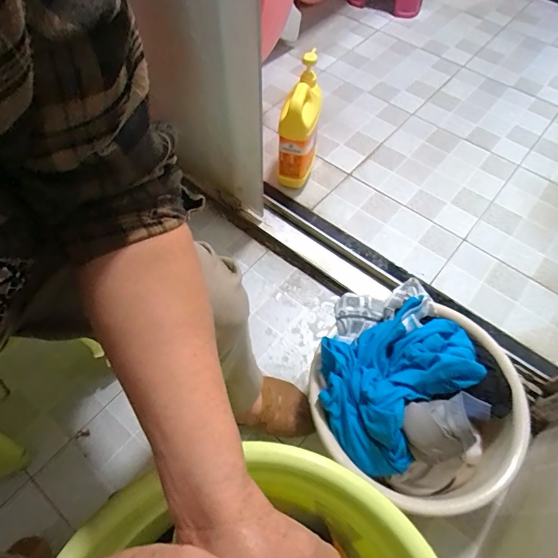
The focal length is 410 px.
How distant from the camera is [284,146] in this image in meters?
0.86

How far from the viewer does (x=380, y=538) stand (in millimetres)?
391

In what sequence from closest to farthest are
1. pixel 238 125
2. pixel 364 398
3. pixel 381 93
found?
pixel 364 398
pixel 238 125
pixel 381 93

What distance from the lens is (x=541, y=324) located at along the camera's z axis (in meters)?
0.79

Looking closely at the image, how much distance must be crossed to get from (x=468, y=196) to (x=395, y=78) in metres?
0.44

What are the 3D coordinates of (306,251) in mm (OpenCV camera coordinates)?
(58, -58, 866)

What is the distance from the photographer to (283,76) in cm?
118.0

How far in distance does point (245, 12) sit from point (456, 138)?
2.352 ft

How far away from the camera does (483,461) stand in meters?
0.61

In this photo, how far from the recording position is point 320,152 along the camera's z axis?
41.31 inches

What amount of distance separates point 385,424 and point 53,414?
563 millimetres

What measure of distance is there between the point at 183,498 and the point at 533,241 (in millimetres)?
916

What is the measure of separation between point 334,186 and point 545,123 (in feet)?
2.02

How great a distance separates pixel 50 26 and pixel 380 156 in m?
0.93

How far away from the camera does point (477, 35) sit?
131.2 cm

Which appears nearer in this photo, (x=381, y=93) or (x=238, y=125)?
(x=238, y=125)

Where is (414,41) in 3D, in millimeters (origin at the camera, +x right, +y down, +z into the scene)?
(423, -741, 1294)

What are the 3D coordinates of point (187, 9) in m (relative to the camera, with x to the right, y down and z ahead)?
(-0.138, -0.408, 0.628)

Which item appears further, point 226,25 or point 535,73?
point 535,73

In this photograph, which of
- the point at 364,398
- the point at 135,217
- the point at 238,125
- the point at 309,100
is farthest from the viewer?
the point at 309,100

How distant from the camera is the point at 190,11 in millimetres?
627

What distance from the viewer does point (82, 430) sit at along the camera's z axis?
708mm

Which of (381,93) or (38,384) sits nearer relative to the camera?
(38,384)
